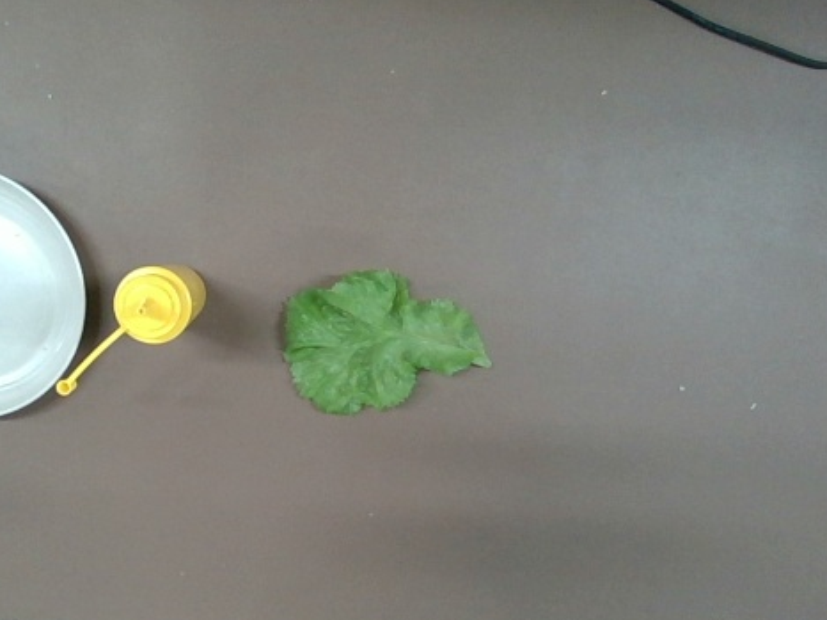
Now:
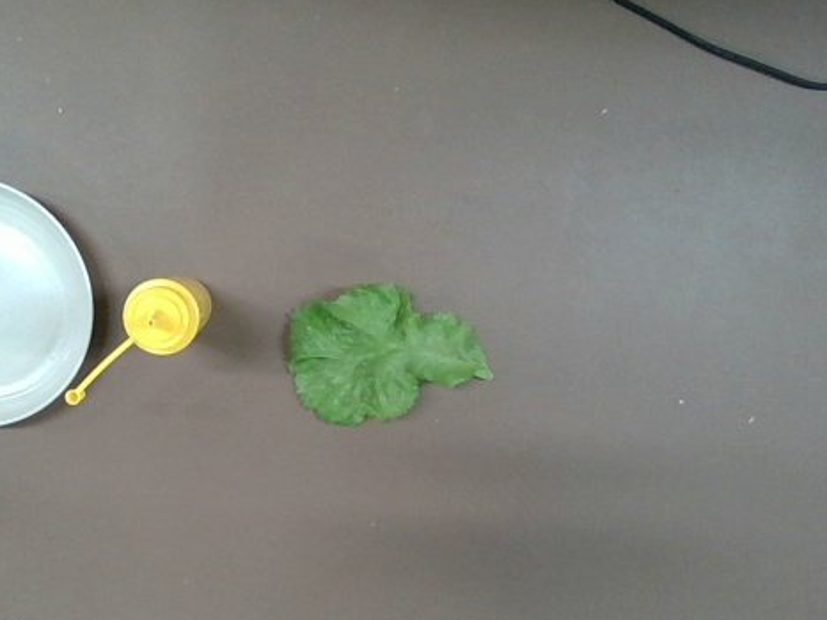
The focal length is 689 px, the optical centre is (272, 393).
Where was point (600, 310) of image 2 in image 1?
[600, 295]
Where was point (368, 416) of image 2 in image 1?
[365, 405]
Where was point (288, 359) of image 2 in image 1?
[283, 348]
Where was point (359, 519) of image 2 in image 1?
[356, 509]
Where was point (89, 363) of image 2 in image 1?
[81, 353]
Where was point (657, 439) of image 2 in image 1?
[658, 426]
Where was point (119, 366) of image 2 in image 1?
[111, 356]
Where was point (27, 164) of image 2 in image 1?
[17, 151]
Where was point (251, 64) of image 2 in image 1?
[243, 48]
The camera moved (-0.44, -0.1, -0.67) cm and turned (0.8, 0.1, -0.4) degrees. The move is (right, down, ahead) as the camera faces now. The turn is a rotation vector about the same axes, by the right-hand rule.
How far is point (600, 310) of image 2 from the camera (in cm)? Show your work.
In image 1: (600, 295)
Lens distortion: small
With the camera's turn undone = (600, 295) rotated by (-0.8, -0.1, 0.4) degrees = (599, 307)
Shift in y = 307 - 310 = -3 px, too small to triangulate
Depth by eye: about 56.8 cm
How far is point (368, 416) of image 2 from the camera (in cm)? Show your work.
In image 1: (365, 405)
Lens distortion: small
With the camera's turn undone = (365, 405) rotated by (-0.8, -0.1, 0.4) degrees = (364, 415)
Shift in x = 364 - 368 = -4 px, too small to triangulate
Depth by eye: about 58.3 cm
